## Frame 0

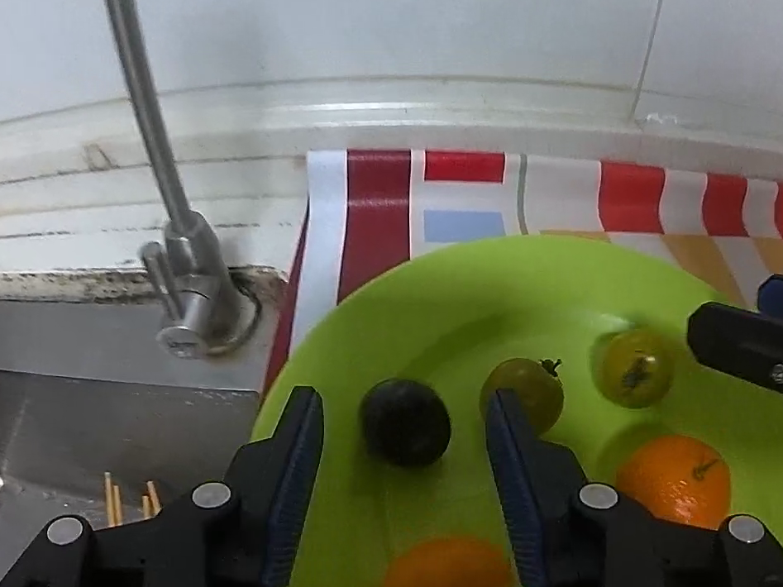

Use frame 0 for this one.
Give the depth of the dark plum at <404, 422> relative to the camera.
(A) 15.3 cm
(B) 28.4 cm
(A)
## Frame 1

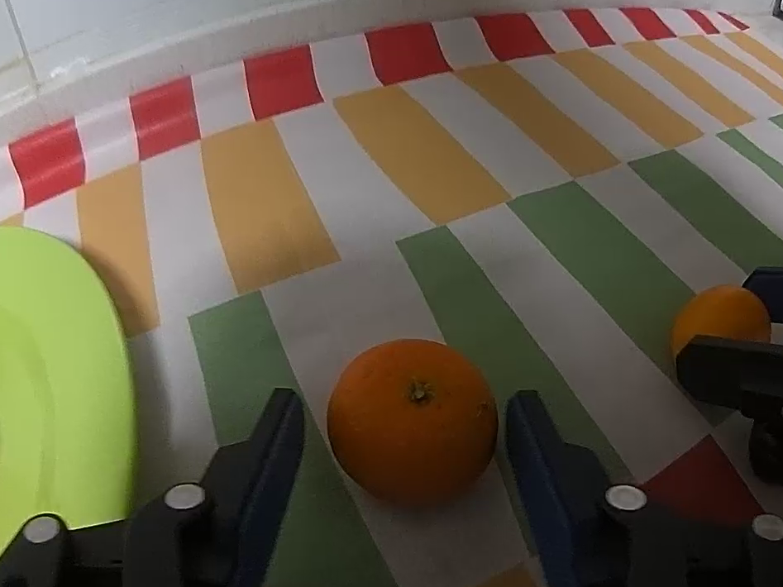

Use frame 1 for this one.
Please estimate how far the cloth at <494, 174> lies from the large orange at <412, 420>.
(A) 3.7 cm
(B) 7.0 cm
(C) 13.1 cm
(C)
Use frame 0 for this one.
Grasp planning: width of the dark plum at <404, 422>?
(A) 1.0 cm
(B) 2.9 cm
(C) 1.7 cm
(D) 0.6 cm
(B)
